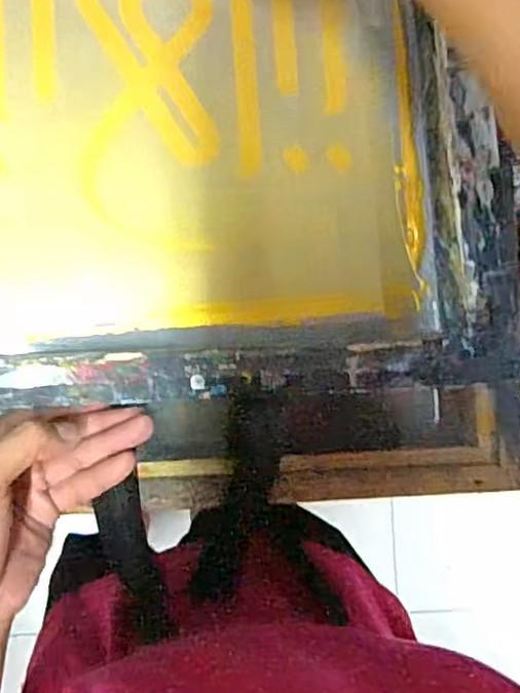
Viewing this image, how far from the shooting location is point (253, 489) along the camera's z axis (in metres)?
0.434

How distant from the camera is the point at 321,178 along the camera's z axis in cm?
40.9

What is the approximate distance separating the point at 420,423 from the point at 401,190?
158mm

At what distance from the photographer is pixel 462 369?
0.404 meters

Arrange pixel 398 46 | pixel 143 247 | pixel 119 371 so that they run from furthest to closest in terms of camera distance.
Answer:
pixel 398 46, pixel 143 247, pixel 119 371

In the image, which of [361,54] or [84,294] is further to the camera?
[361,54]

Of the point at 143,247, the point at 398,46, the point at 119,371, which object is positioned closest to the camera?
the point at 119,371

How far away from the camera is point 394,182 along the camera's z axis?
0.423 metres

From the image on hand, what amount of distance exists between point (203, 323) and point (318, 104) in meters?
0.165

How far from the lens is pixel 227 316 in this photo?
0.399m

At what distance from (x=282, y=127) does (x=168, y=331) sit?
154mm

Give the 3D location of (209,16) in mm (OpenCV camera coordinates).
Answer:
(-35, -221, 393)

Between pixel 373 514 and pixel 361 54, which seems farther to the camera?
pixel 373 514

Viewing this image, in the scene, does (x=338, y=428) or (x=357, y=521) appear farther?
(x=357, y=521)

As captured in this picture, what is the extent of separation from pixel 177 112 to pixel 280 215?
9.4 cm

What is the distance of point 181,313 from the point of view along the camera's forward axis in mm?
394

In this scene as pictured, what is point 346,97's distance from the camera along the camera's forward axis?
0.416 meters

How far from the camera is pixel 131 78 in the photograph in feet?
1.242

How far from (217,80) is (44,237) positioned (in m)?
0.154

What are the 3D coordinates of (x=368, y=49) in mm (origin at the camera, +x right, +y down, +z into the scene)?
(69, -202, 419)

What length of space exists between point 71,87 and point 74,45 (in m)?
0.029

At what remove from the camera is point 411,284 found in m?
0.425

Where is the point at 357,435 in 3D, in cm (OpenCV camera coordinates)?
(6.0, 5.7, 44.1)
